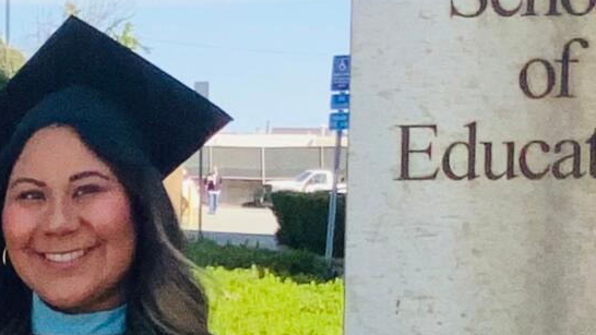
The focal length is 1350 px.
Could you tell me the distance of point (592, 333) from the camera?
2.62 meters

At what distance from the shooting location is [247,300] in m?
9.65

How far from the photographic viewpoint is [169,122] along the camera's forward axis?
2.56 meters

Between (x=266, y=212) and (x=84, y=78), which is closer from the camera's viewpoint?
(x=84, y=78)

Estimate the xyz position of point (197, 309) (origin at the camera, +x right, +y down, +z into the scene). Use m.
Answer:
(-0.19, 0.26, 2.51)

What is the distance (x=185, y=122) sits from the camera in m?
2.58

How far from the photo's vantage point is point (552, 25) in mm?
2603

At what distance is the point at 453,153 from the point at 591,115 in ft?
0.90

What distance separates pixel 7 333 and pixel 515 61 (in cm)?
108

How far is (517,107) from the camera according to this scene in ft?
8.57

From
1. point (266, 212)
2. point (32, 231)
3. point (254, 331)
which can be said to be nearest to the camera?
point (32, 231)

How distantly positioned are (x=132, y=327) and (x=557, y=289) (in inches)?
32.4

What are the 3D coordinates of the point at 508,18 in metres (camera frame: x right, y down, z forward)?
(0.41, -0.29, 2.61)

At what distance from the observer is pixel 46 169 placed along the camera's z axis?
2323mm

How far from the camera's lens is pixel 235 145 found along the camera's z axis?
51855mm

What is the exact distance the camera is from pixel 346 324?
2.63m

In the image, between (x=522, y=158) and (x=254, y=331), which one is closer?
(x=522, y=158)

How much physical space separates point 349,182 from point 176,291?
0.42 meters

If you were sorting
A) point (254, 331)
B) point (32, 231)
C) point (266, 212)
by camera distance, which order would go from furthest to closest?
point (266, 212) → point (254, 331) → point (32, 231)

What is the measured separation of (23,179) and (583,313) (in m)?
1.10

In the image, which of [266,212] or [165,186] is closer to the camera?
[165,186]

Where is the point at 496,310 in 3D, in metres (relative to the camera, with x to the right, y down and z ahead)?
(0.39, 0.28, 2.62)

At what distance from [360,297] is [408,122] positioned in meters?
0.35
